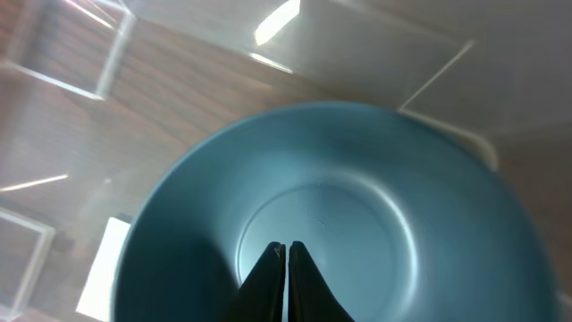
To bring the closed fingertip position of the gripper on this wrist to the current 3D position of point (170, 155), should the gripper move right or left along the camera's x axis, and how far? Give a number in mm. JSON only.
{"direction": "left", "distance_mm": 82}

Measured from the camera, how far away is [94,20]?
217 millimetres

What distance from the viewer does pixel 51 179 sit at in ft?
0.707

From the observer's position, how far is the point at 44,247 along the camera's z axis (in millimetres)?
215

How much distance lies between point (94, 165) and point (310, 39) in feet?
0.606

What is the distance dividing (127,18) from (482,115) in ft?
0.884

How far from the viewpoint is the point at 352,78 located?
209 millimetres

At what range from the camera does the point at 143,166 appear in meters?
0.212

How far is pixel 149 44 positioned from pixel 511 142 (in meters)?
0.272

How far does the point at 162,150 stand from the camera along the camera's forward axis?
0.695 ft

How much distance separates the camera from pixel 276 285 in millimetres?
73

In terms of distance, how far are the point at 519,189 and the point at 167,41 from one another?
10.84 inches

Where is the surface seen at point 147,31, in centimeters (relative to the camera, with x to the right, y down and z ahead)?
(-10.1, -9.6, 21.5)

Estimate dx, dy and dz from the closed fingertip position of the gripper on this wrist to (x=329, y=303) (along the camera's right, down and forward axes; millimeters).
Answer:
(10, -5, -35)

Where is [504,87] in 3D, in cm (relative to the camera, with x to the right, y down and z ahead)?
(15.8, -5.2, 20.5)

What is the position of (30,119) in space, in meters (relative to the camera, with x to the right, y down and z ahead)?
(-0.192, -0.031, 0.218)

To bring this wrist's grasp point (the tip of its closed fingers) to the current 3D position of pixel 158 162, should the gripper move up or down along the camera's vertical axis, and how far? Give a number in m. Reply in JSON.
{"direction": "up", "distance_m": 0.033}

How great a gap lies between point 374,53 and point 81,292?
27.8cm

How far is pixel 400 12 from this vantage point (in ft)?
0.686

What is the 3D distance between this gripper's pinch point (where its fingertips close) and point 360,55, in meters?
0.169

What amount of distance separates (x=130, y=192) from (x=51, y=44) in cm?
12.9

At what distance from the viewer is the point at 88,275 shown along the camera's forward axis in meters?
0.213
